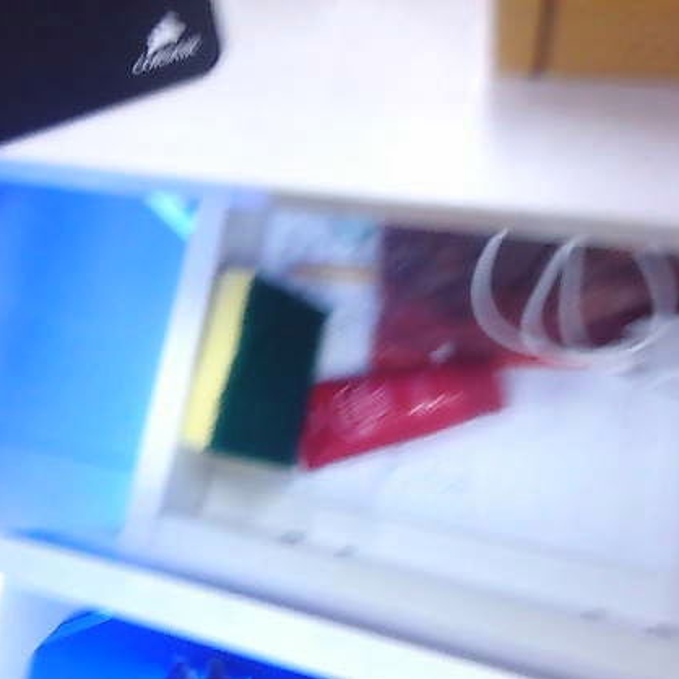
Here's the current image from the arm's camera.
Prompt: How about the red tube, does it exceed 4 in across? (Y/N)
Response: N.

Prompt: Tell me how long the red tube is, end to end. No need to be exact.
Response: Around 4 in.

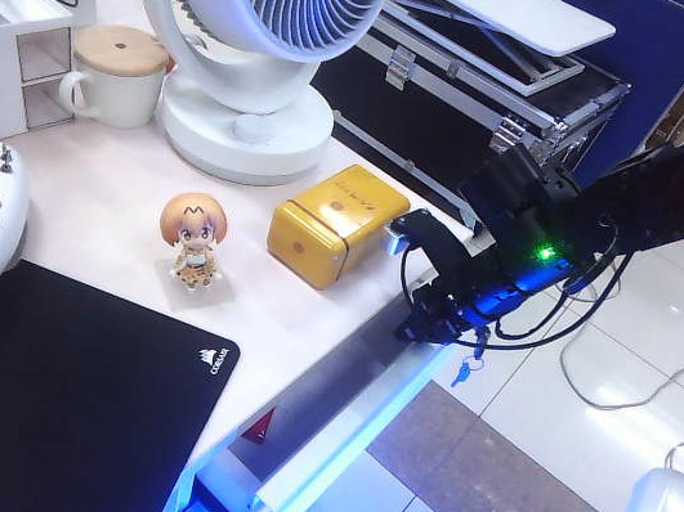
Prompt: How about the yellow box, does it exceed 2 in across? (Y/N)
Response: Y.

